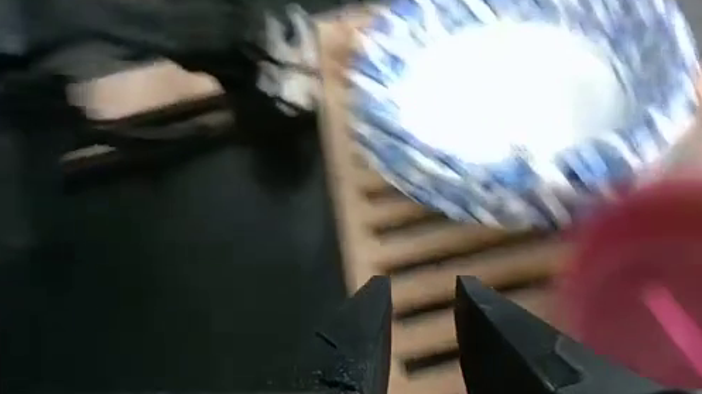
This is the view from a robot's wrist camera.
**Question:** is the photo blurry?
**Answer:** yes, most of it is pretty blurry.

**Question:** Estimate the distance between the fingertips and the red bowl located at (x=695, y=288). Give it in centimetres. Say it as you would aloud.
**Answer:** fifteen centimetres

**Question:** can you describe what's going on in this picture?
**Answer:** it's a blurry close-up over a slatted wooden rack on a dark surface, with the gripper's black jaws at the bottom. a blue and white patterned dish with a plain white middle sits on the rack, and a round pinkish-red item is at the right. there's also some dark, hard-to-make-out stuff at the upper left.

